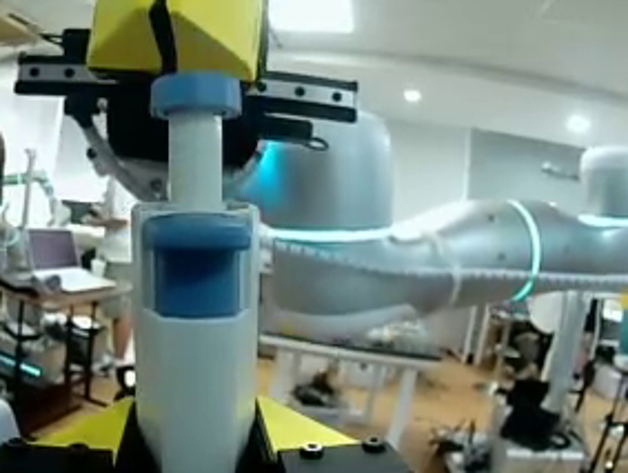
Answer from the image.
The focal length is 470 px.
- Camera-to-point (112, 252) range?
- Approx. 2.80 metres
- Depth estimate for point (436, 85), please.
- Approx. 3.96 metres
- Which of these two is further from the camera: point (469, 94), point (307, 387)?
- Point (469, 94)
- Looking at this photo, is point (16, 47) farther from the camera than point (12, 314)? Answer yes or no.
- Yes
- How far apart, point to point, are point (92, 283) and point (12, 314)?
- Approx. 0.77 metres
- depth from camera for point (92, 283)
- Approx. 2.05 metres
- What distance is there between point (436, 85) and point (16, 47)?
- Approx. 4.01 metres
